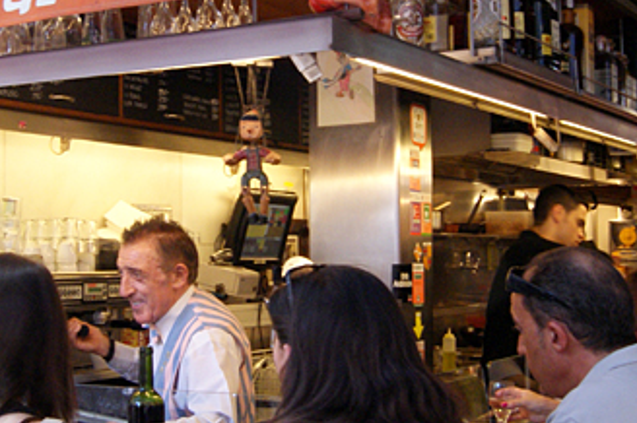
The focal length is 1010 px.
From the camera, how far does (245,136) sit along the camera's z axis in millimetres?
3958

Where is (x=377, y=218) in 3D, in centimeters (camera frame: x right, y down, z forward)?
(26, 3, 448)

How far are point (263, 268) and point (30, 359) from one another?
4856 millimetres

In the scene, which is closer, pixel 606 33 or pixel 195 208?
pixel 606 33

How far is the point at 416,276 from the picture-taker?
14.7 ft

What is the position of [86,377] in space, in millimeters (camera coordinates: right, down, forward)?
(-1106, 789, 4783)

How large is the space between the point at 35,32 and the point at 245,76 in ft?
9.52

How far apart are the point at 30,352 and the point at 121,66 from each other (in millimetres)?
1407

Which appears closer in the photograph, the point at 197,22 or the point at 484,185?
the point at 197,22

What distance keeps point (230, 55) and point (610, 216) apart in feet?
26.0

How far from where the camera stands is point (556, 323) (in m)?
2.50

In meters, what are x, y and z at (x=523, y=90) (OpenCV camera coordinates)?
(0.76, -0.46, 3.80)

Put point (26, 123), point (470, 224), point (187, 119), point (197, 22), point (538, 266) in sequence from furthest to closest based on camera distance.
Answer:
point (470, 224) > point (187, 119) > point (26, 123) > point (197, 22) > point (538, 266)

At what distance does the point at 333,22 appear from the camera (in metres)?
2.65

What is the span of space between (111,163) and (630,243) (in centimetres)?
546

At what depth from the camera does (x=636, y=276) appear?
3394 millimetres

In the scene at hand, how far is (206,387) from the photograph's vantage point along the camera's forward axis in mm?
3528

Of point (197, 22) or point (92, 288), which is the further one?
point (92, 288)

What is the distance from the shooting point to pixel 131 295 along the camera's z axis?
381cm

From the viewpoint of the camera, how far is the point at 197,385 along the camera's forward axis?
11.7 ft

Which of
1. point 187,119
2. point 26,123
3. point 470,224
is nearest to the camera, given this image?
point 26,123

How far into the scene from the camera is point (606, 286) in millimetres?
2470

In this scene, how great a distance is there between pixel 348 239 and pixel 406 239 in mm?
263
